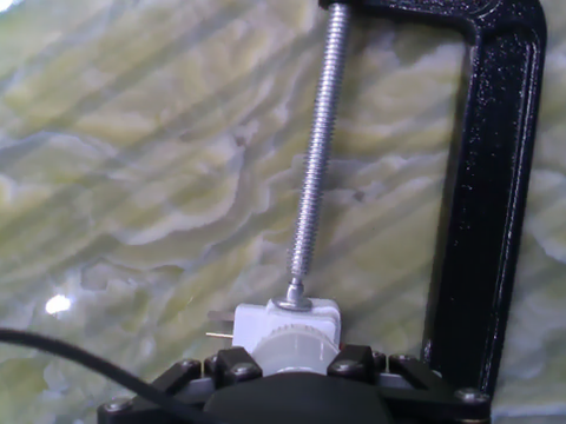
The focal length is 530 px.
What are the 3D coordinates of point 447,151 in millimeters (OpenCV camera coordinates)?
(98, -36, 314)

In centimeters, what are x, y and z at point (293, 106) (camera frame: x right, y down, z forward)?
(0.6, -6.4, 32.0)

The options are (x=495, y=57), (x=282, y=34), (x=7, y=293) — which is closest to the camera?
(x=495, y=57)

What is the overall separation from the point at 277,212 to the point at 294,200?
0.012m

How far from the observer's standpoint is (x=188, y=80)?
12.75 inches

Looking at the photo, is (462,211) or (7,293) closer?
(462,211)

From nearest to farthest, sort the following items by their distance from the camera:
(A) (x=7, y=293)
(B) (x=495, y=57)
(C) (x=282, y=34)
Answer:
(B) (x=495, y=57) < (C) (x=282, y=34) < (A) (x=7, y=293)

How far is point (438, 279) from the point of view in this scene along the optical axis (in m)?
0.310

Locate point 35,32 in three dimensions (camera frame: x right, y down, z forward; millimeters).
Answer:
(-150, -109, 330)

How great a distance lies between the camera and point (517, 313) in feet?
1.035

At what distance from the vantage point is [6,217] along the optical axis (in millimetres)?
337

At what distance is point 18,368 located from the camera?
1.119 feet

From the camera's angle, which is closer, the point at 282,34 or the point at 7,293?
the point at 282,34

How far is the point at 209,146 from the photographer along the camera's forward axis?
0.325 metres

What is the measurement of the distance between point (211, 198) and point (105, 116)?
0.268 feet

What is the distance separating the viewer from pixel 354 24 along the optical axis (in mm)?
314

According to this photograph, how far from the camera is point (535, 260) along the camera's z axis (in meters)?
0.313

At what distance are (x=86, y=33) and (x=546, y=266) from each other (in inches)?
12.19

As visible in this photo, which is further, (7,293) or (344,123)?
(7,293)

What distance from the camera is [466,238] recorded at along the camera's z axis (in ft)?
0.995

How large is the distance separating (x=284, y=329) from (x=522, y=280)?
151mm

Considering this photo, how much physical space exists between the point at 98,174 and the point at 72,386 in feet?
0.436

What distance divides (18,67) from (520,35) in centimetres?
29.7
